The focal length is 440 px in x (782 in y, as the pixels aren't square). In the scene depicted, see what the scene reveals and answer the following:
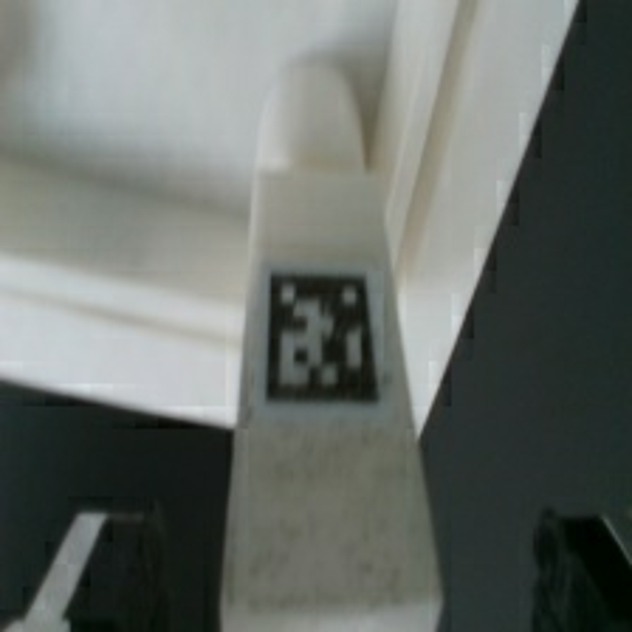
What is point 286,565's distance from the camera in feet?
0.210

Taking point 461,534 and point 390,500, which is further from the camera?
point 461,534

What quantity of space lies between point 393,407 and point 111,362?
0.098 m

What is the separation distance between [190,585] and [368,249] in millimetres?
181

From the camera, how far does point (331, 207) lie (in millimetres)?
102

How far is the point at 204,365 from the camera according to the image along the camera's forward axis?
13.9cm

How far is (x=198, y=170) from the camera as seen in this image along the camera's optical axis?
142 millimetres

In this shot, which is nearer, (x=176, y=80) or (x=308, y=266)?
(x=308, y=266)

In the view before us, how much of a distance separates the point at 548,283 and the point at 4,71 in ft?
0.609

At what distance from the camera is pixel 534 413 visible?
199 millimetres

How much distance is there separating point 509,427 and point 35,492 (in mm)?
212

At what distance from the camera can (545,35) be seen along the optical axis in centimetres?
10.4

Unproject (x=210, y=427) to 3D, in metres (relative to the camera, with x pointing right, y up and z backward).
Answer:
(-0.047, -0.028, -0.189)

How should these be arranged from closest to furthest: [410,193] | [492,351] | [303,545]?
[303,545]
[410,193]
[492,351]

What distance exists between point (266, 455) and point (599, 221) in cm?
14.4

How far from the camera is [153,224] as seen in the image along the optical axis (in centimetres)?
14.1

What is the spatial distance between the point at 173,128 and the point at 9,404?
10.3 cm

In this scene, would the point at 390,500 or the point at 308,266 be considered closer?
the point at 390,500

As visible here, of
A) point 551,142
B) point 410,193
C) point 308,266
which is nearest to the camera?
point 308,266

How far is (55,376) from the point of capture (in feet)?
0.456

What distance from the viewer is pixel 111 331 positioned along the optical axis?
13.3 centimetres

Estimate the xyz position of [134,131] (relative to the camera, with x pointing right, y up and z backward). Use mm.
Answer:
(-57, 31, -136)

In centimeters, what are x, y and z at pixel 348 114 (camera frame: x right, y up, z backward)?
(0.8, 3.2, -13.0)
